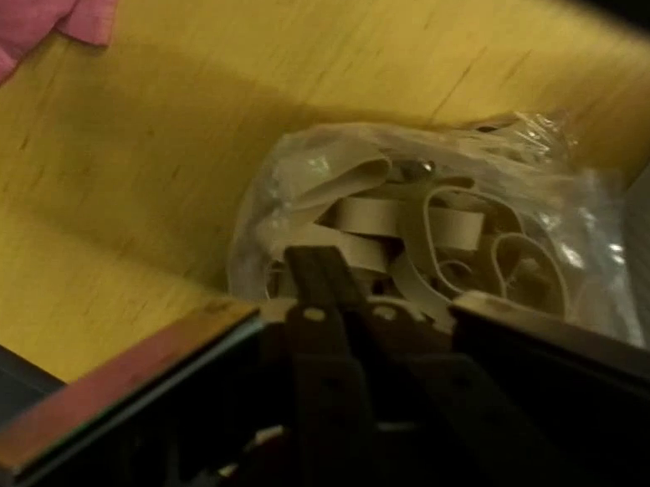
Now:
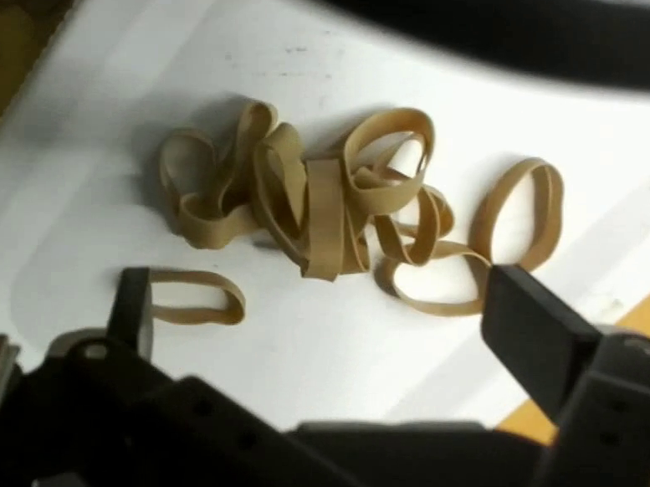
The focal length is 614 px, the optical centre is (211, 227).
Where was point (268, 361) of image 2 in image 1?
out of view
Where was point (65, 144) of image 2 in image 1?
out of view
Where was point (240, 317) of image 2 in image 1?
out of view
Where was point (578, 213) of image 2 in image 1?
out of view
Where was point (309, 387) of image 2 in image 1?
out of view
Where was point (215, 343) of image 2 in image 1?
out of view
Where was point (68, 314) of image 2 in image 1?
out of view
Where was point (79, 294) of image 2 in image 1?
out of view
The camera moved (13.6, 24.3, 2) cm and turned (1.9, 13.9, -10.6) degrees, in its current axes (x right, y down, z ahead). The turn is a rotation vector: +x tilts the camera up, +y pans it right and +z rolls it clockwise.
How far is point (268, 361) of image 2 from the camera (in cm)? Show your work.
Same point in image 1: out of view, so can't triangulate
Depth by eye ~ 31.8 cm
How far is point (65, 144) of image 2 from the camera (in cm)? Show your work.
Same point in image 1: out of view, so can't triangulate
Depth by eye ~ 27.1 cm
